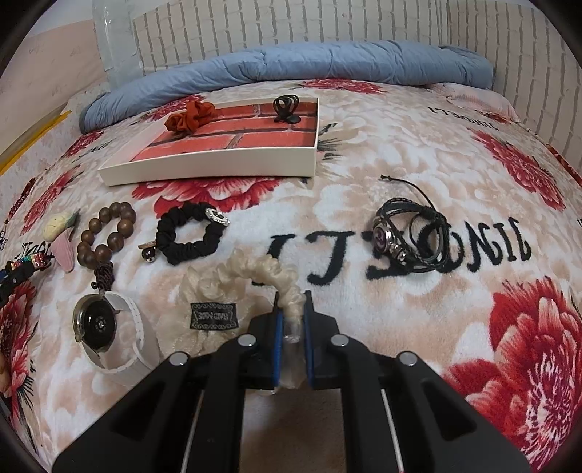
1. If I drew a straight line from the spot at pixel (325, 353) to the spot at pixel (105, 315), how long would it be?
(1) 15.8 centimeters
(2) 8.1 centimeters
1
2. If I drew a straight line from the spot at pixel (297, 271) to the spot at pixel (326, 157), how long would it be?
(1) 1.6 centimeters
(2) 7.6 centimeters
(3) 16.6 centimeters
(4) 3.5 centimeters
3
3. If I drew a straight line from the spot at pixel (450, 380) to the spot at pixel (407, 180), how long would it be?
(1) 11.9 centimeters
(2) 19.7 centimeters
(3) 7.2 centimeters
2
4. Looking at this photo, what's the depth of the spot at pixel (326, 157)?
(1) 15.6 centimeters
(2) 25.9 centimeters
2
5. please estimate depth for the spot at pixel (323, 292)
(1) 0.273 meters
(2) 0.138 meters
2
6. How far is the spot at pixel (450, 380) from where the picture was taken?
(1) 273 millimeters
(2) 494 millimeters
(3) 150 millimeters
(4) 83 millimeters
4
